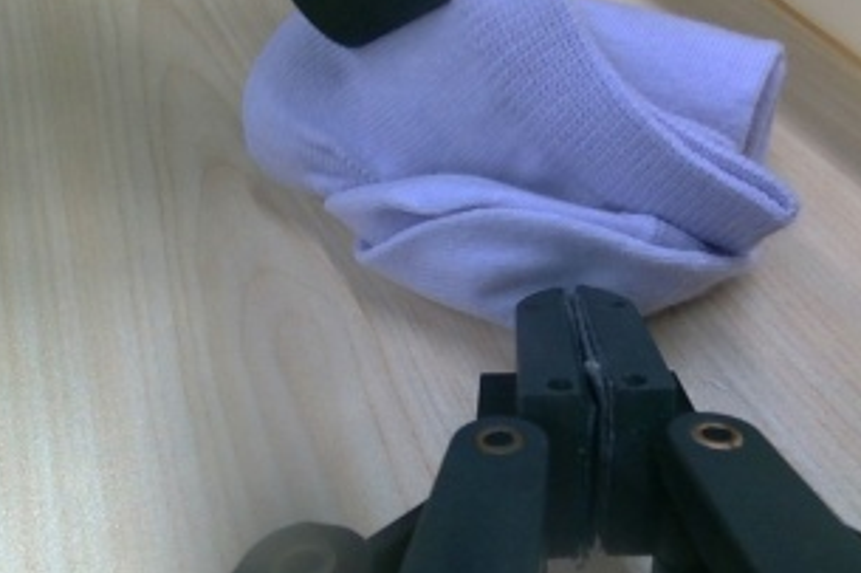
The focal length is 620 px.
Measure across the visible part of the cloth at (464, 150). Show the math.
Physical span ≈ 9.9 cm
Edges: (264, 166), (768, 126)
Span in the image = √((768 − 264)² + (166 − 126)²) = 506 px
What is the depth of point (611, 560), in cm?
9.5
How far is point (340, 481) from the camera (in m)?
0.11
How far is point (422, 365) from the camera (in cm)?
11.8
